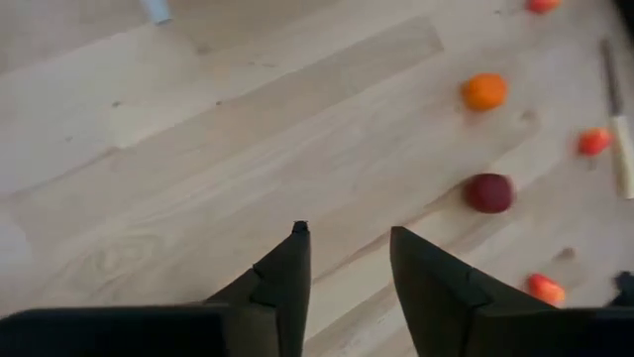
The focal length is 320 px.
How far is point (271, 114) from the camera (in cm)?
30.5
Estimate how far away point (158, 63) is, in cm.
28.1
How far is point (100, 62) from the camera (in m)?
0.27
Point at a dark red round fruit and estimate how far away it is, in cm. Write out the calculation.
Position in the image: (489, 194)
Edge pixels: (488, 174), (488, 212)
Size in the image = 212 - 174 = 38 px
Actual size ≈ 4.0 cm
Distance = focal length * actual size / size in the image = 320 * 4.0 / 38 = 33.7 cm
